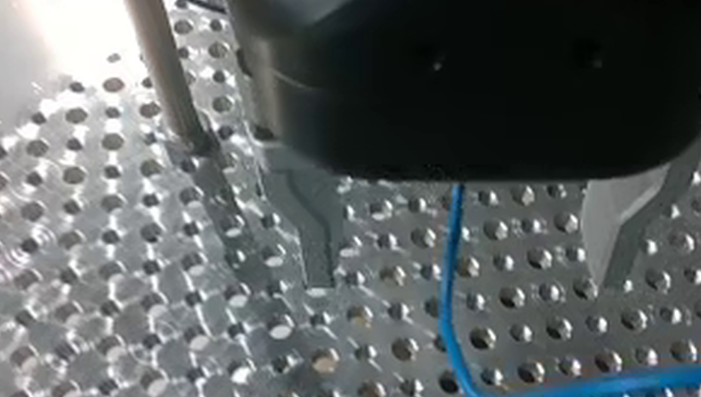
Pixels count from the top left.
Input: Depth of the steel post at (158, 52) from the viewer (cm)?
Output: Estimated at 25.5 centimetres.
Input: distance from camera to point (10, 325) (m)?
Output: I'd estimate 0.261 metres.
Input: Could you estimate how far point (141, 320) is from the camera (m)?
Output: Close to 0.261 metres.
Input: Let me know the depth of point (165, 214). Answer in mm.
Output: Roughly 283 millimetres.
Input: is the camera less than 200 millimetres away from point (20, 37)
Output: No
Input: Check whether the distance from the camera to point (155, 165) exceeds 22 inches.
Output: No
